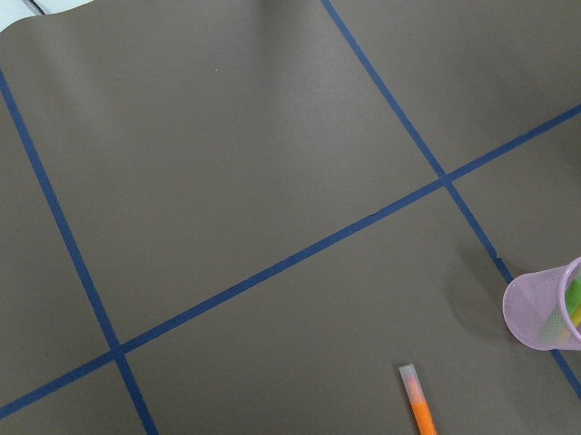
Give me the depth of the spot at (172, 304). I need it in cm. 43.4 cm
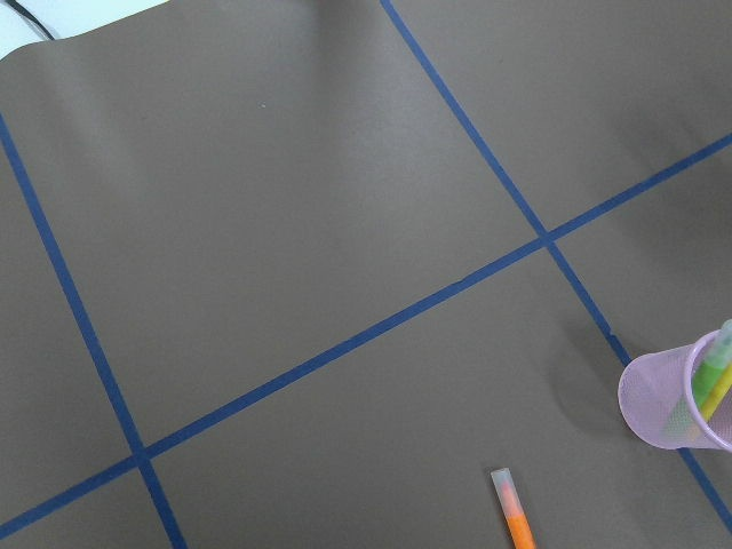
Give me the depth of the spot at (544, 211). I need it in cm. 51.1 cm
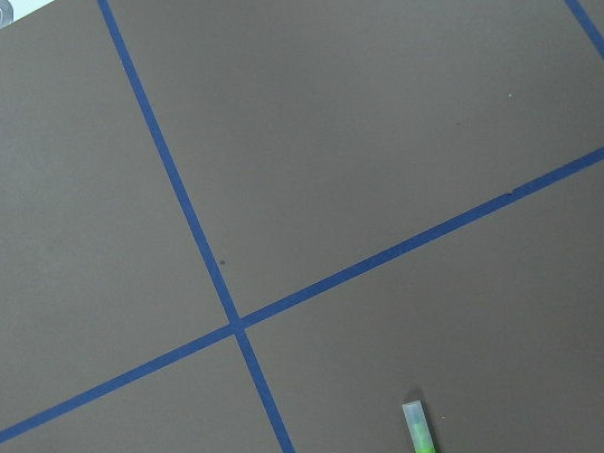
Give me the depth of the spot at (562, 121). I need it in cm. 46.1 cm
